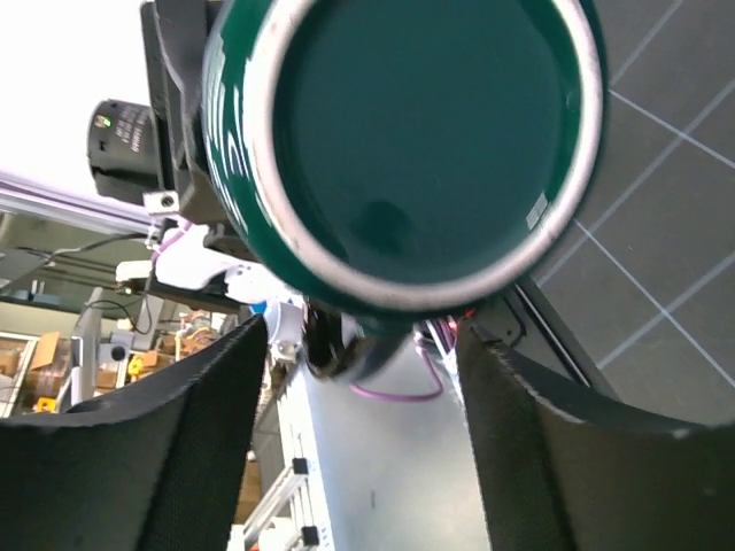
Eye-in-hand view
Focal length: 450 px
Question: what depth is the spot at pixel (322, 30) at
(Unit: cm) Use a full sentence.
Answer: Seen from the camera, the spot at pixel (322, 30) lies at a depth of 7.5 centimeters.

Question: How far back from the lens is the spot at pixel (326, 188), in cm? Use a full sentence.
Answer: The range from the camera to the spot at pixel (326, 188) is 8.2 centimeters.

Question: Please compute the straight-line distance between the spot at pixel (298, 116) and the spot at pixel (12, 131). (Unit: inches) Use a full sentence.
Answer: The distance from the spot at pixel (298, 116) to the spot at pixel (12, 131) is 26.4 inches.

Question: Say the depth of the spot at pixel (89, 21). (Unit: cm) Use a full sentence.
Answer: The z-distance from the camera to the spot at pixel (89, 21) is 50.8 centimeters.

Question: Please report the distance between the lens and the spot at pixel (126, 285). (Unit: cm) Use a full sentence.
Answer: The spot at pixel (126, 285) lies at roughly 131.0 centimeters from the camera.

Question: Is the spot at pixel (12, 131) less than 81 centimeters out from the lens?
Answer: yep

